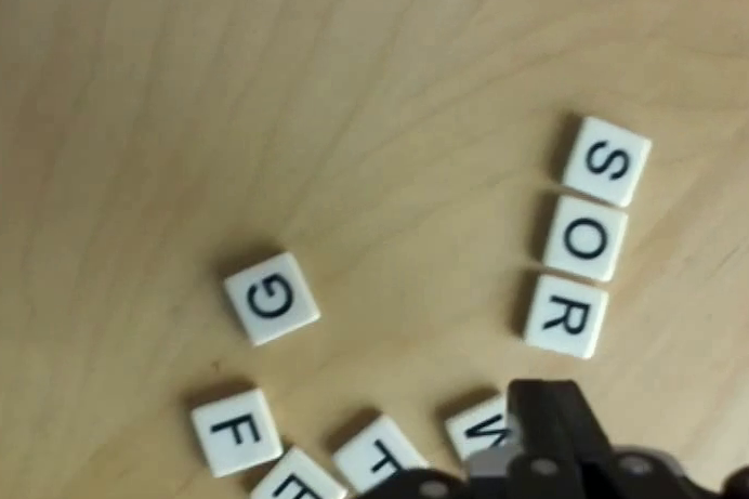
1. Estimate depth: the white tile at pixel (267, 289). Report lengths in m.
0.198
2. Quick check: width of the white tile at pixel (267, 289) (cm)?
1.9
